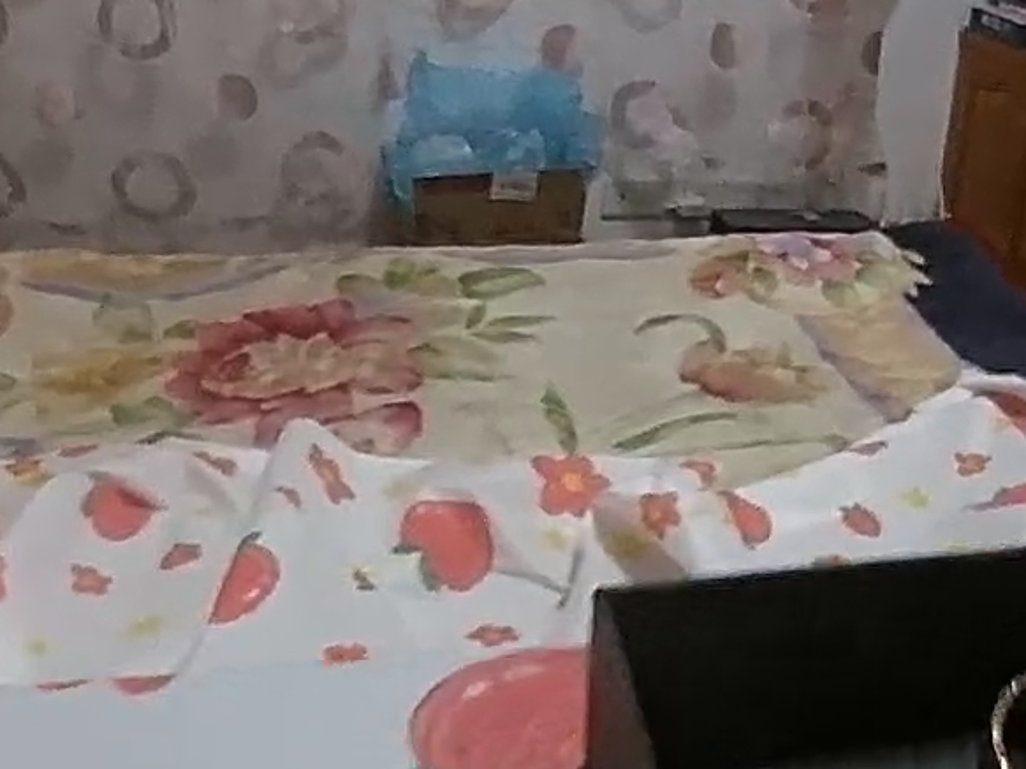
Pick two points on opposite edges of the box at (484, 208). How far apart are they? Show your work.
True size ≈ 30.6 cm
Opposite edges: (408, 211), (586, 205)
Size in pixels = √((586 − 408)² + (211 − 205)²) = 178 px
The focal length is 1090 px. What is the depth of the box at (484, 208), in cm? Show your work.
Distance from the camera = focal length × true size ÷ size in pixels = 1090 × 30.6 ÷ 178 = 187.4 cm
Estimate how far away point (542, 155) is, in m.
1.84
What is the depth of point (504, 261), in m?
1.27
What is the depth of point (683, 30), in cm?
188.0
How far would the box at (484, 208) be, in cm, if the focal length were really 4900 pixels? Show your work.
Distance from the camera = focal length × true size ÷ size in pixels = 4900 × 30.6 ÷ 178 = 842.4 cm
